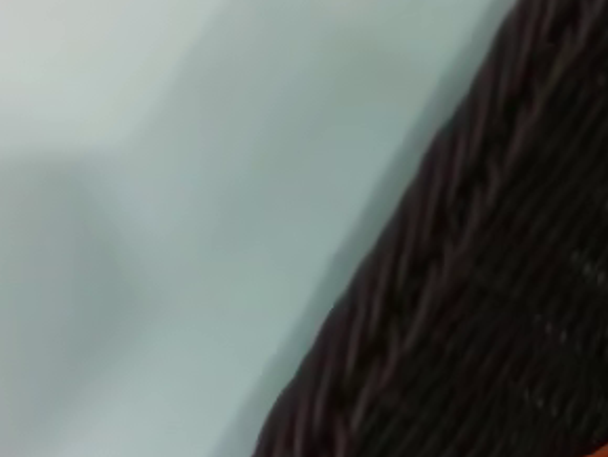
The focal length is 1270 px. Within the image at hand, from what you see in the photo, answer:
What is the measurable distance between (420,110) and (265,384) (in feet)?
0.297

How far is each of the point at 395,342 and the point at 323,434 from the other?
0.91 inches

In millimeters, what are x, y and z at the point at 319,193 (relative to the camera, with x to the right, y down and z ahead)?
(4, -9, 349)

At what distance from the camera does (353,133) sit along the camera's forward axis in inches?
13.94

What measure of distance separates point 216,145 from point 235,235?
24mm

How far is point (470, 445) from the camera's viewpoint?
351 millimetres

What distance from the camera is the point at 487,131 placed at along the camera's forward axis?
0.265 meters

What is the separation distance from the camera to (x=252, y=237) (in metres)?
0.340

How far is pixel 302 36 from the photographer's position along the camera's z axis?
13.76 inches

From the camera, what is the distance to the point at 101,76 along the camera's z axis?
32.6 cm

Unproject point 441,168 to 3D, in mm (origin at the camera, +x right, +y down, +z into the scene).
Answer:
(28, -13, 262)

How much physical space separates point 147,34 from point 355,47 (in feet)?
0.192

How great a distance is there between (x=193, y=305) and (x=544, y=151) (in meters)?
0.113

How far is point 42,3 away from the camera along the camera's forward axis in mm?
321

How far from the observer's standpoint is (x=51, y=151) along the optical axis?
320 millimetres

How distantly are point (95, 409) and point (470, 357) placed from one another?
0.103 meters

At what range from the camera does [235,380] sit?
13.20 inches

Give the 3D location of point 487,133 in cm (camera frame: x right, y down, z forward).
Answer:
(3.8, -2.0, 26.5)
